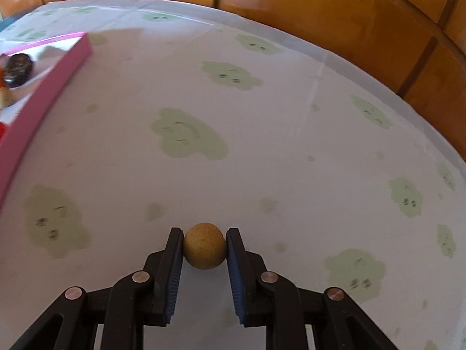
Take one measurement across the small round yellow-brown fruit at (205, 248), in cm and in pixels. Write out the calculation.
Physical span ≈ 2.5 cm
Opposite edges: (205, 222), (205, 269)
Span in the image = 269 - 222 = 47 px
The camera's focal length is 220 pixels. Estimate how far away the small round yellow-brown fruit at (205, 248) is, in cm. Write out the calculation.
Distance from the camera = focal length · physical span / span in the image = 220 · 2.5 / 47 = 11.7 cm
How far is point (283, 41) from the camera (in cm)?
28.4
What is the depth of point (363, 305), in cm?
11.7
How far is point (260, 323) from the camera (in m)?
0.067
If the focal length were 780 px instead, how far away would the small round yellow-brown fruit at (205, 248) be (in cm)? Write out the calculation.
Distance from the camera = focal length · physical span / span in the image = 780 · 2.5 / 47 = 41.5 cm
